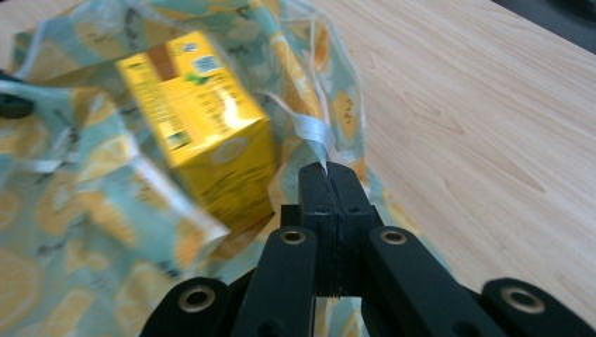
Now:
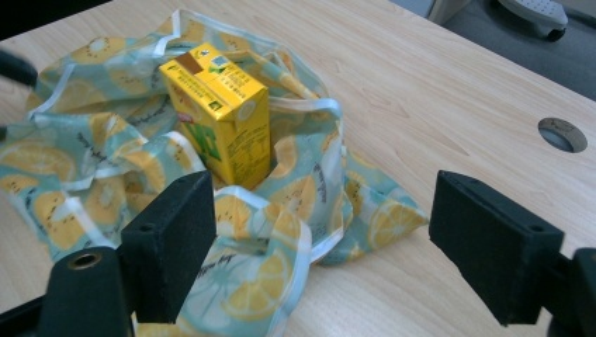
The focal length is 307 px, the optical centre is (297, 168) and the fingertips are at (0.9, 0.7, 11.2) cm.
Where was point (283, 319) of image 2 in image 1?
out of view
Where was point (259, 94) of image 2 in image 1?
[253, 128]
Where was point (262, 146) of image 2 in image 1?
[261, 187]
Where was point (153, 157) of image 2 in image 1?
[111, 205]
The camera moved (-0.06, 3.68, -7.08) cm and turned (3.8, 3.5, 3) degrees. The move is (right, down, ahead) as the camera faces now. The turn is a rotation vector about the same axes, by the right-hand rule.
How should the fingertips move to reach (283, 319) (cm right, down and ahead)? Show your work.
In image 1: out of view, so can't triangulate
Estimated depth ≈ 13.1 cm
Right of the camera = (x - centre x) * depth / focal length = (283 - 297) * 13.1 / 307 = -0.6 cm
Down from the camera = (y - centre y) * depth / focal length = (319 - 168) * 13.1 / 307 = 6.4 cm
From the fingertips = (right, down, depth) - fingertips = (-0.6, 6.4, 13.1) - (0.9, 0.7, 11.2) = (-1.5, 5.7, 1.9) cm
Would the fingertips close on that exact spot? no
